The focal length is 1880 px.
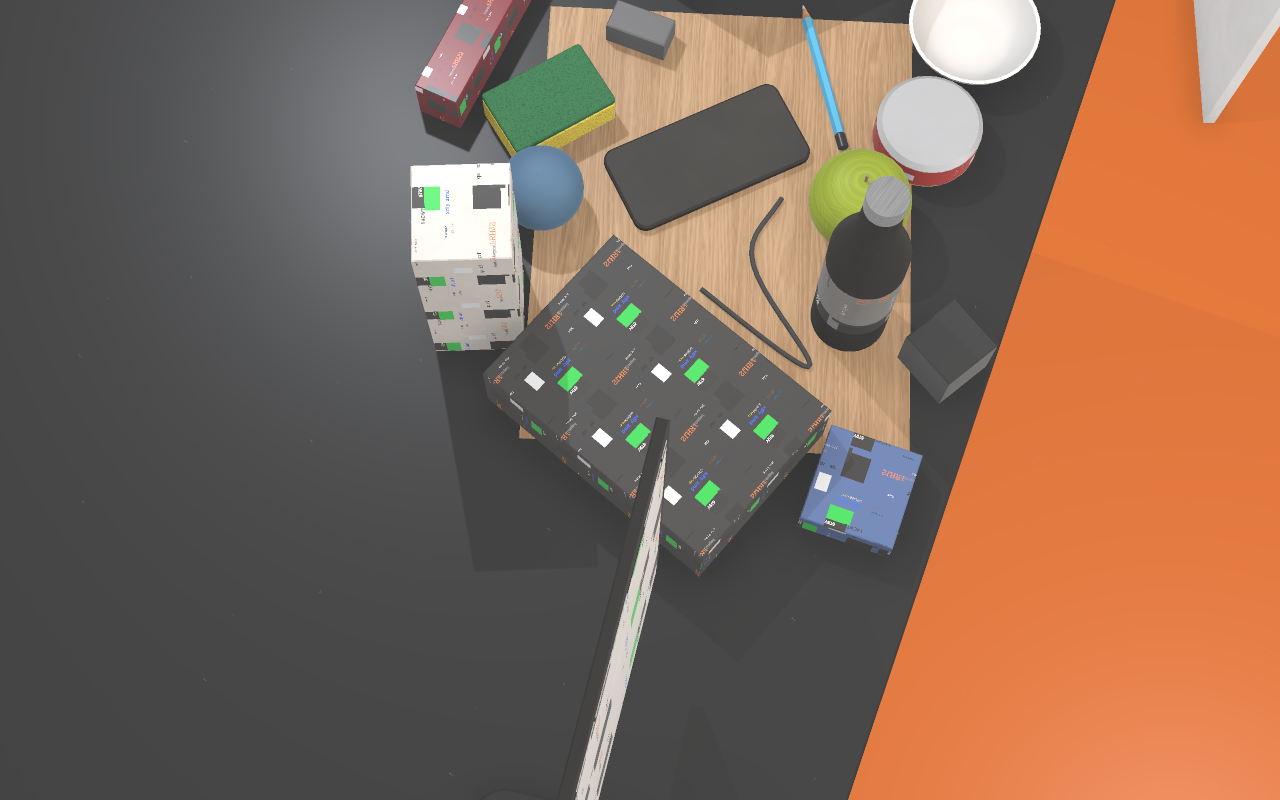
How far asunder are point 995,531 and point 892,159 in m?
0.893

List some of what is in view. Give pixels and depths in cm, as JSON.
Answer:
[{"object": "phone", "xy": [706, 157], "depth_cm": 151.3}, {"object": "bowl", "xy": [975, 37], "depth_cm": 155.3}]

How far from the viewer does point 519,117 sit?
4.900 ft

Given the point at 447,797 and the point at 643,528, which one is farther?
the point at 447,797

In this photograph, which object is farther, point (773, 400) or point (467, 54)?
point (467, 54)

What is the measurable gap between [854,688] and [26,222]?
747mm

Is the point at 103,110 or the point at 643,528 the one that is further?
the point at 103,110

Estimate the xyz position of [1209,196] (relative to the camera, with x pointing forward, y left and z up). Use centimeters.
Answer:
(242.0, -73.4, 26.2)

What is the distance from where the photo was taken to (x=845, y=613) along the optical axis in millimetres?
1409

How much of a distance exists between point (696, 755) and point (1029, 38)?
640 mm

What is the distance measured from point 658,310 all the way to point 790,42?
0.290m

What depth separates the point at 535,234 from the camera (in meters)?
1.500

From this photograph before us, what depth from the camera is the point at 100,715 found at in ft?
4.528

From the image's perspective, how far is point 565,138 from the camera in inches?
59.49

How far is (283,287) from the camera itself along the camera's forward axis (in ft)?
4.868

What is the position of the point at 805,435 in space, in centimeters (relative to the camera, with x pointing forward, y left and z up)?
(138.5, -12.2, -2.6)

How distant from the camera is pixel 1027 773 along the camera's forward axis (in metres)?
2.193

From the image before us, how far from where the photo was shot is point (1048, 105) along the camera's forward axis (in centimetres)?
153.9
